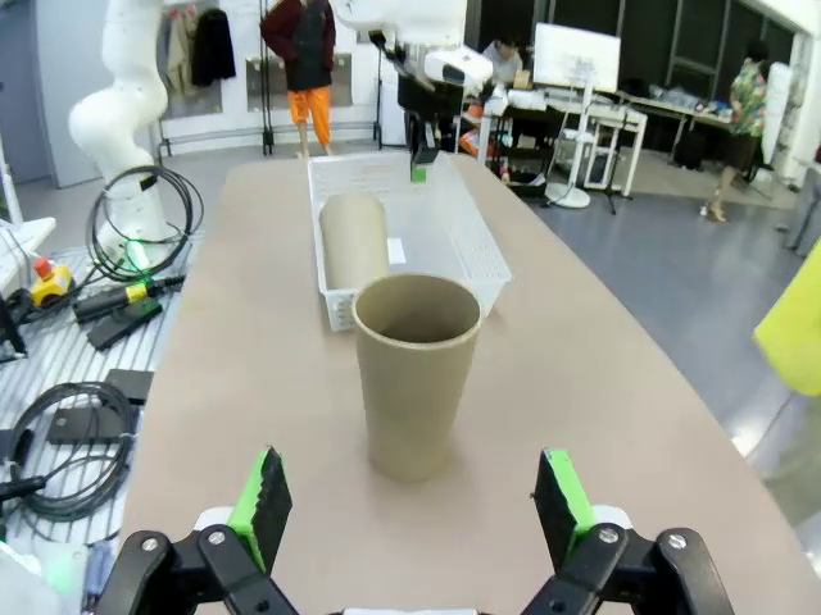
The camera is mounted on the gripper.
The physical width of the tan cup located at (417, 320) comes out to 0.071 meters.
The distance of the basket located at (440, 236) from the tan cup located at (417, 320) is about 0.371 meters.
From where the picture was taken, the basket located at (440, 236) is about 0.694 meters away.
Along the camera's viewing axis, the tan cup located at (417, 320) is 0.349 meters out.
